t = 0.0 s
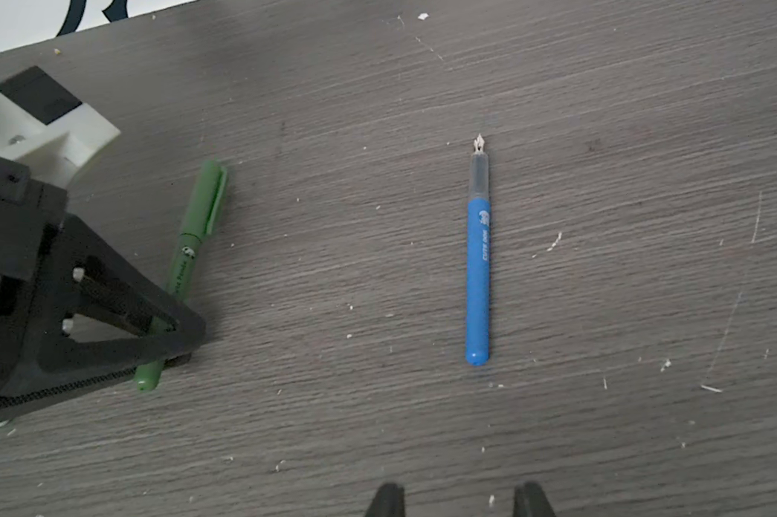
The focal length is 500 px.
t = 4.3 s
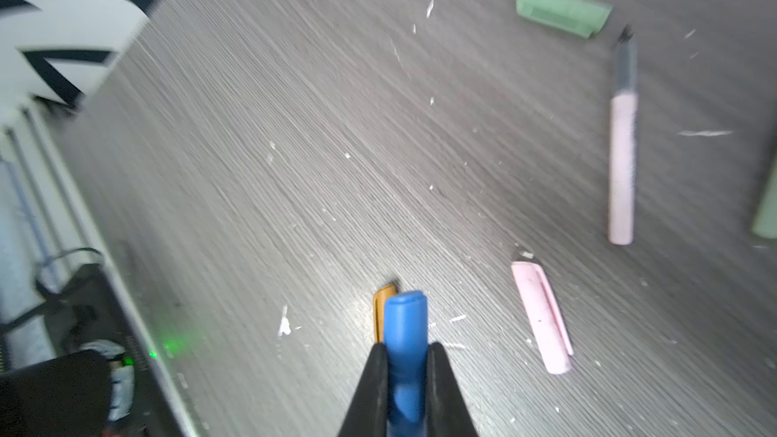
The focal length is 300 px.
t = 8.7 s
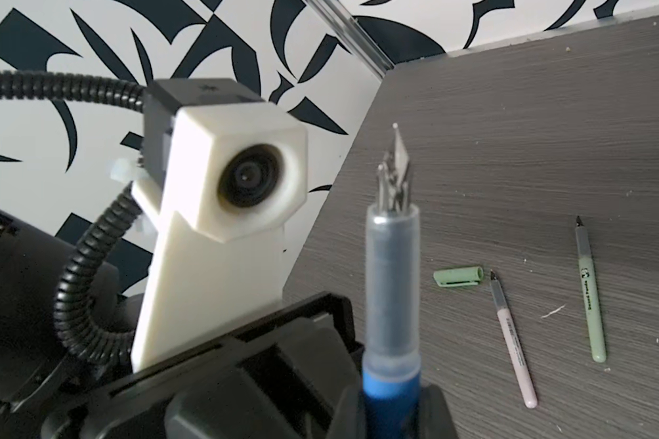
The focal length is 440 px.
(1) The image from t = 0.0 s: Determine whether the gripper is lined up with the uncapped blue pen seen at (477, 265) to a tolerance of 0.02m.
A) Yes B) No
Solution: B
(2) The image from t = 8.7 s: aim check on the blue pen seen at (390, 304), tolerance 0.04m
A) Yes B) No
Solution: A
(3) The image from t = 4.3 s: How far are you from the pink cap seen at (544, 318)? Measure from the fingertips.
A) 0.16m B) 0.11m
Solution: B
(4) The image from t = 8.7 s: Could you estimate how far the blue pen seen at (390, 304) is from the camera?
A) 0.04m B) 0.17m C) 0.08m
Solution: C
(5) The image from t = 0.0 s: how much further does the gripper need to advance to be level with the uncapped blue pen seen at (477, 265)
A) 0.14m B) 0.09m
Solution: A
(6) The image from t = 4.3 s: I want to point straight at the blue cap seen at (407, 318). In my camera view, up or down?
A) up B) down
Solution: A
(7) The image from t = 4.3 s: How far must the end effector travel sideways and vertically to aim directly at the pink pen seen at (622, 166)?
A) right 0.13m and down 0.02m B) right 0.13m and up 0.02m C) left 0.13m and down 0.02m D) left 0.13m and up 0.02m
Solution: B
